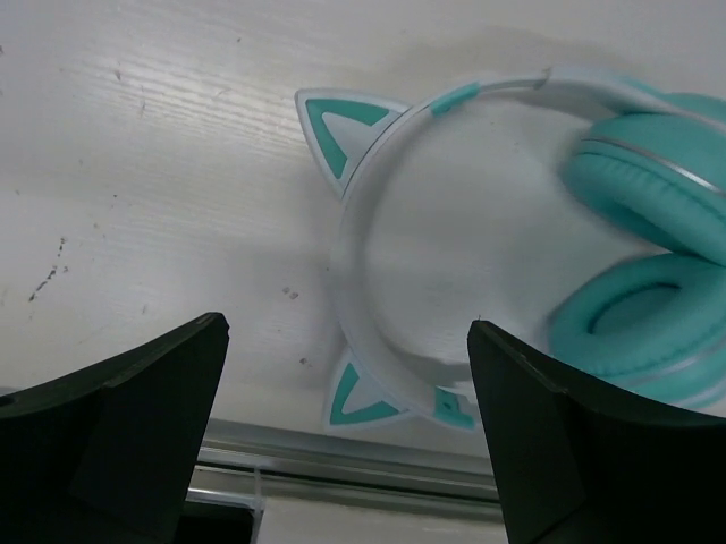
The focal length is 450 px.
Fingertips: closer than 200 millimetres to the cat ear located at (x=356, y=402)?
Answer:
yes
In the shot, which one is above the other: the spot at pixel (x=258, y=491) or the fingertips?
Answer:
the fingertips
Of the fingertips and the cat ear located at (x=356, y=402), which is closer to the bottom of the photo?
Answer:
the cat ear located at (x=356, y=402)
